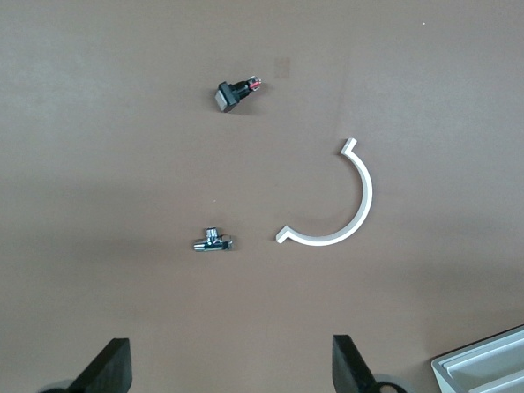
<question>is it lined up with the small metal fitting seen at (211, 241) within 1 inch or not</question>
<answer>no</answer>
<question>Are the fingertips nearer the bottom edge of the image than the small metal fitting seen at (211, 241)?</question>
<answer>Yes.</answer>
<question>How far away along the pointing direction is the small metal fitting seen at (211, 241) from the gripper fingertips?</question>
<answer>Looks like 37.3 centimeters.</answer>
